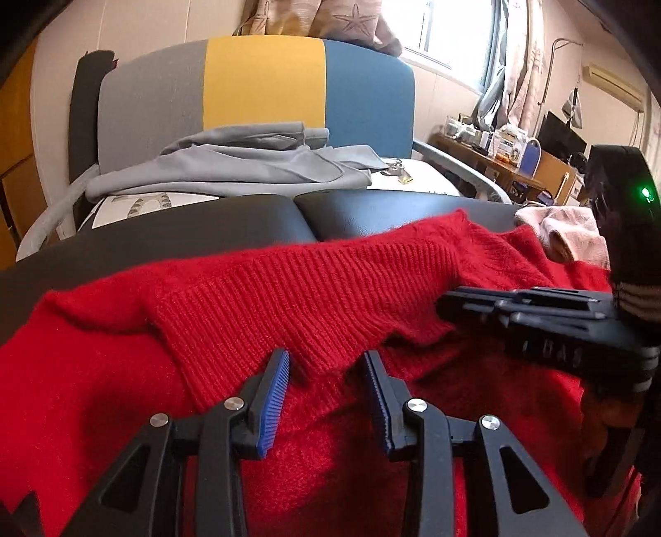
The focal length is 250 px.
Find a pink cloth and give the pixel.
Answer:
[566,231]

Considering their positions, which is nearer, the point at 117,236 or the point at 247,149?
the point at 117,236

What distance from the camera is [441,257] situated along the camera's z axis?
16.6 centimetres

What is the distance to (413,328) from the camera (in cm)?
13.9

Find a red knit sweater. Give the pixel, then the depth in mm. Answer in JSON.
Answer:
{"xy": [289, 289], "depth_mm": 139}

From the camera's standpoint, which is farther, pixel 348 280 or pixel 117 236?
pixel 117 236

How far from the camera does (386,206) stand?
31.2cm

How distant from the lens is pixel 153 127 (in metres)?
0.52

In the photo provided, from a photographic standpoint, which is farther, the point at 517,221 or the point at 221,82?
the point at 221,82

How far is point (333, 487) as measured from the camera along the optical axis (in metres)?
0.08

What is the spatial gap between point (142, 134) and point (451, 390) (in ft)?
2.97

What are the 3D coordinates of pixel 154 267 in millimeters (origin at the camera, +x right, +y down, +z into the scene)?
(-107, -12, 133)

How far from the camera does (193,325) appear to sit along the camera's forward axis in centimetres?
12.1

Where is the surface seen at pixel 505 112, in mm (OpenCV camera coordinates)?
(1121, -1091, 989)

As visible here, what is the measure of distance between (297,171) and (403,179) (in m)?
0.30

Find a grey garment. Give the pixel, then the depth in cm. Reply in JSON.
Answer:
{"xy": [248, 165], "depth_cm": 52.3}

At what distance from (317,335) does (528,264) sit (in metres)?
0.23

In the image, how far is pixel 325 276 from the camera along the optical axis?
146 millimetres

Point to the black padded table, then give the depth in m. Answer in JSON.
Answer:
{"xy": [206, 231], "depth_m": 0.233}

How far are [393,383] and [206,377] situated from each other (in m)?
0.09

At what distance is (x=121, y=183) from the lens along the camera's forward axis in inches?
17.41
